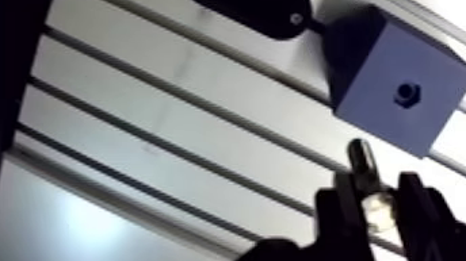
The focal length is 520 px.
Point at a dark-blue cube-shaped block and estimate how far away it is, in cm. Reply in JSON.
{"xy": [400, 77], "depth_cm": 33.8}
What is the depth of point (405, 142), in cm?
35.8
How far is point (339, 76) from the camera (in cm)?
37.8
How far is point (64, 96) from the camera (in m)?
0.430
